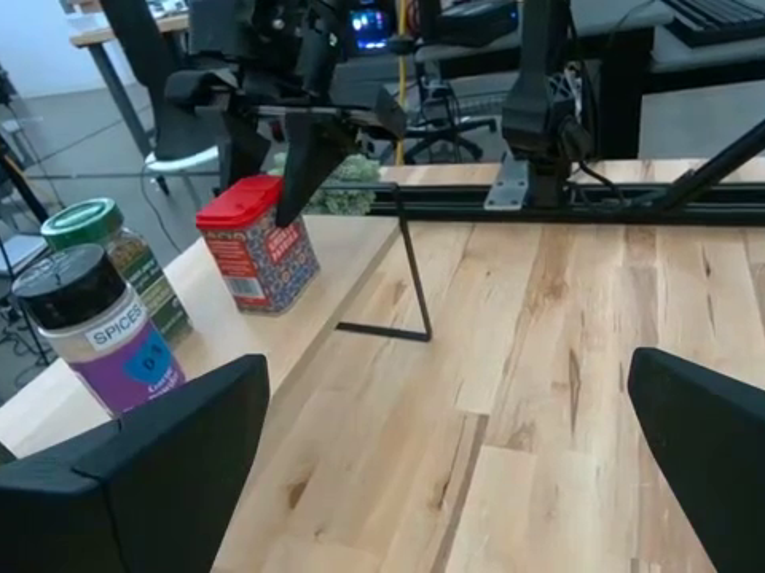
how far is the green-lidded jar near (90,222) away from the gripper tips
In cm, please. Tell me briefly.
28.2 centimeters, roughly.
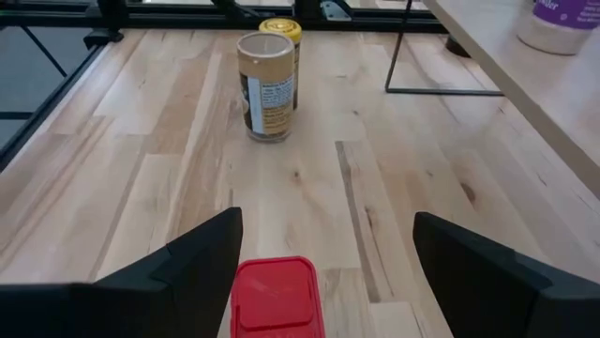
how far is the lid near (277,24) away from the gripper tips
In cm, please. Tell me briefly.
30.1 centimeters, roughly.
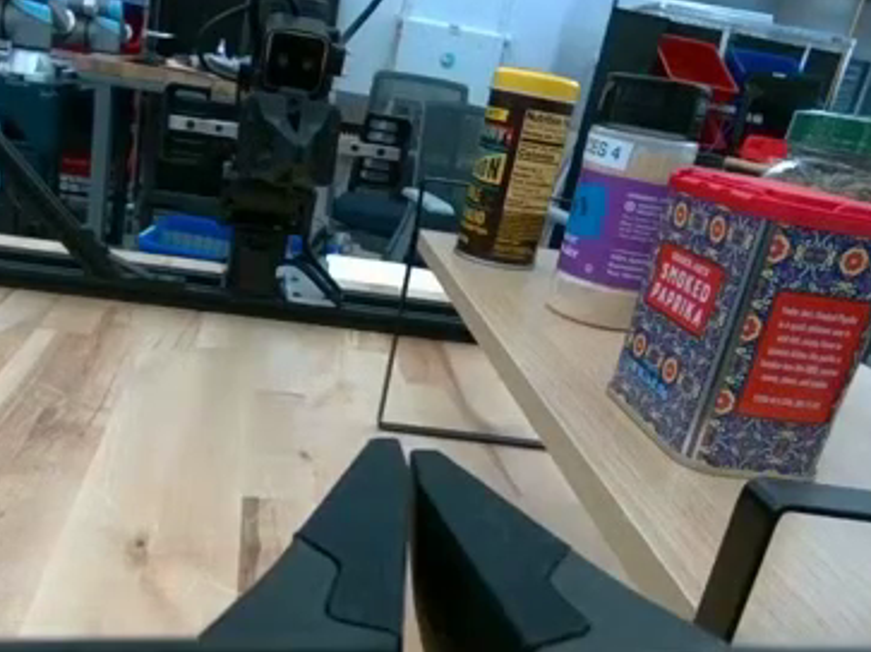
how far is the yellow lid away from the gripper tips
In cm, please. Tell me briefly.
36.4 centimeters, roughly.
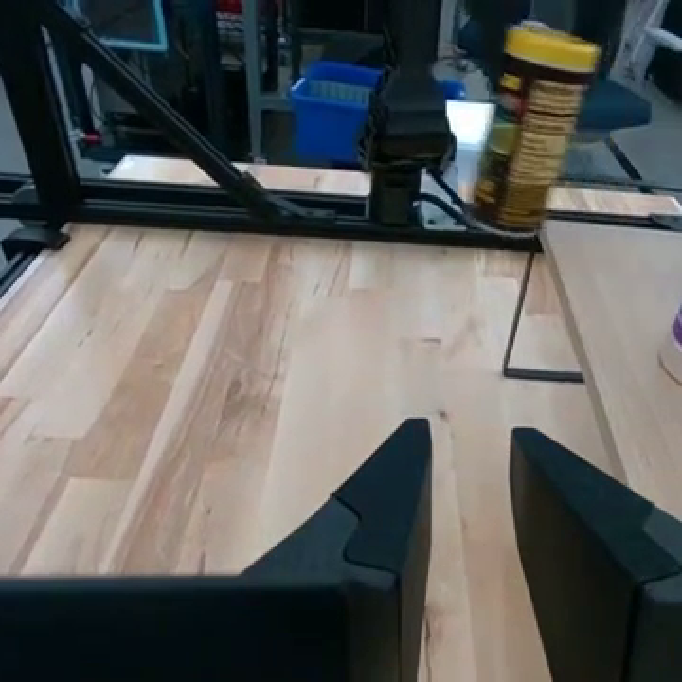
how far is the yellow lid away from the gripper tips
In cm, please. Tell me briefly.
27.2 centimeters, roughly.
